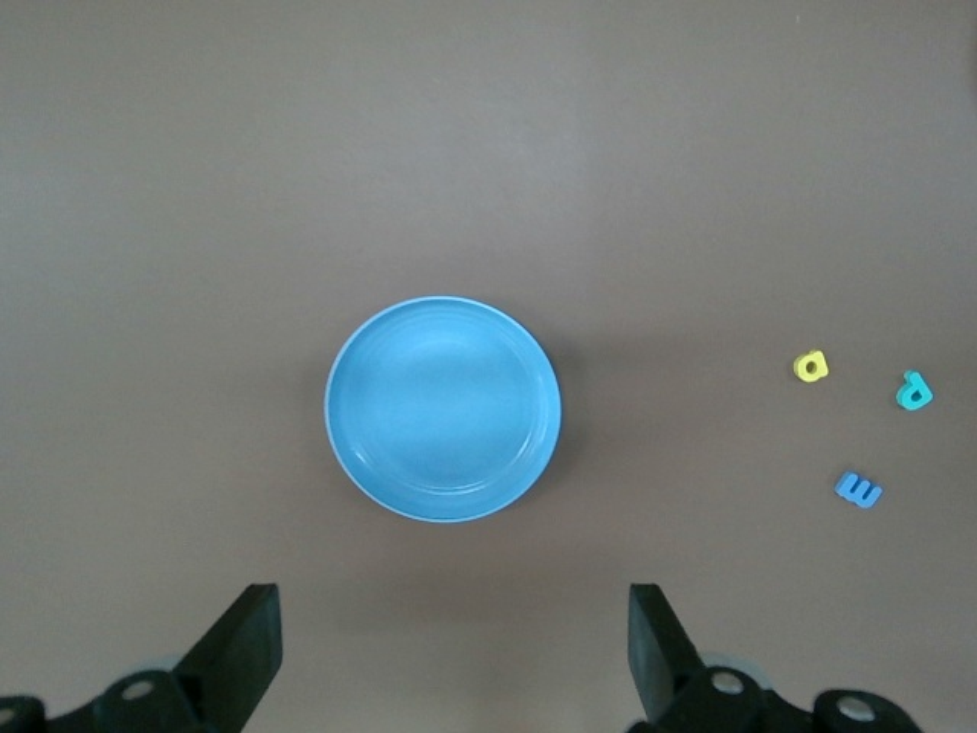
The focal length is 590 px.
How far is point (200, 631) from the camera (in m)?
0.560
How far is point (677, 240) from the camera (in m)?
0.490
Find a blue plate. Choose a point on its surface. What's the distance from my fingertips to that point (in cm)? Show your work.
Where the fingertips would meet: pixel (456, 596), depth ≈ 16.4 cm
Blue plate: pixel (443, 393), depth ≈ 50.9 cm
Forward = object depth - fingertip depth = 50.9 - 16.4 = 34.5 cm
Right of the fingertips ≈ -3.2 cm
Down from the fingertips ≈ -4.5 cm
Total distance = √(forward² + right² + down²) = √(34.5² + (-3.2)² + (-4.5)²) = 34.9 cm
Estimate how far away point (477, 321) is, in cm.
49.1
